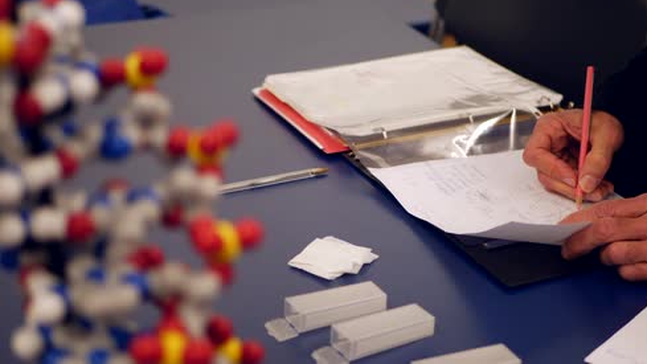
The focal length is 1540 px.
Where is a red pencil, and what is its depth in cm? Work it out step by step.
Position in the image: (584, 133)
Opposite edges: (577, 208), (592, 66)
Size in the image = √((592 - 577)² + (208 - 66)²) = 143 px
Real size ≈ 13.7 cm
Distance = focal length · real size / size in the image = 1540 · 13.7 / 143 = 147.5 cm
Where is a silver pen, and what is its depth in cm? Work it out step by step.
Position in the image: (271, 180)
Opposite edges: (220, 189), (327, 170)
Size in the image = √((327 - 220)² + (189 - 170)²) = 109 px
Real size ≈ 10.5 cm
Distance = focal length · real size / size in the image = 1540 · 10.5 / 109 = 148.3 cm
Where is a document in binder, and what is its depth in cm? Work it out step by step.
Position in the image: (398, 94)
Opposite edges: (263, 102), (560, 94)
Size in the image = √((560 - 263)² + (102 - 94)²) = 297 px
Real size ≈ 31.9 cm
Distance = focal length · real size / size in the image = 1540 · 31.9 / 297 = 165.4 cm
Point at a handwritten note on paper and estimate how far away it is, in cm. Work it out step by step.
Position in the image: (480, 196)
Opposite edges: (369, 170), (584, 225)
Size in the image = √((584 - 369)² + (225 - 170)²) = 222 px
Real size ≈ 20.9 cm
Distance = focal length · real size / size in the image = 1540 · 20.9 / 222 = 145.0 cm
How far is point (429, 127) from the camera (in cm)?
159.0
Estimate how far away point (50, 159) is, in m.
0.931
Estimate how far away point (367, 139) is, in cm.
156.0
